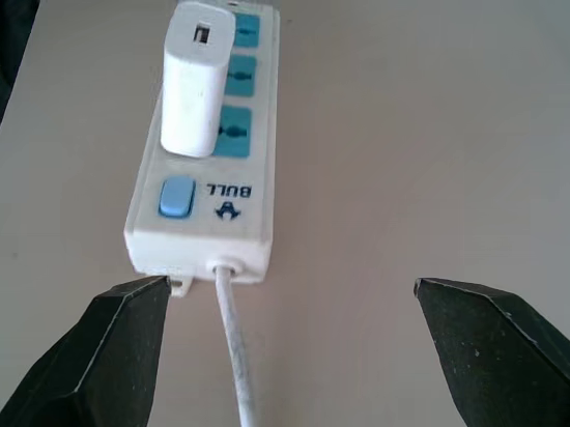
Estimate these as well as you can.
The distance from the white charger to the blue switch is 4.4cm.
The white charger is at a depth of 14.6cm.
A gripper closing on the blue switch needs an opening of about 1.3cm.
